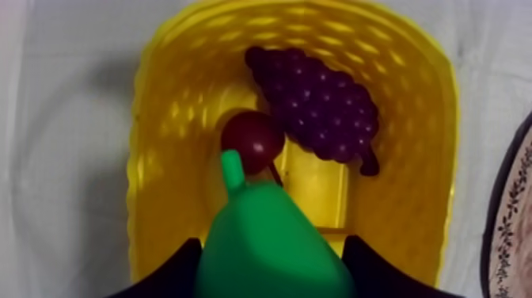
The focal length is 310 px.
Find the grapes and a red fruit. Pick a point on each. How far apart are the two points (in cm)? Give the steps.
Grapes: pixel (317, 103), depth ≈ 22.3 cm
Red fruit: pixel (252, 141), depth ≈ 22.9 cm
Offset across the image ≈ 5.6 cm
Depth offset = 22.9 − 22.3 = 0.6 cm
Straight-line distance = √(offset across the image² + depth offset²) = √(5.6² + 0.6²) = 5.6 cm
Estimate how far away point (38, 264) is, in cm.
29.5
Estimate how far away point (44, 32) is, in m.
0.271
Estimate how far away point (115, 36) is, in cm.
26.8
